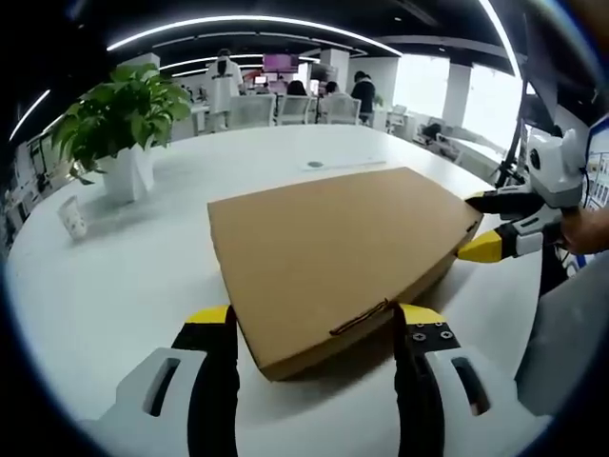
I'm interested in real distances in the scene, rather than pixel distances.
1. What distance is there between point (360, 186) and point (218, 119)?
239.3 cm or so.
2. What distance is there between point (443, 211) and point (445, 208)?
1.1 cm or so.
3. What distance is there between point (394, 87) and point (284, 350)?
652.8 cm or so.
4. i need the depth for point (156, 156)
Maybe 57.8 cm.
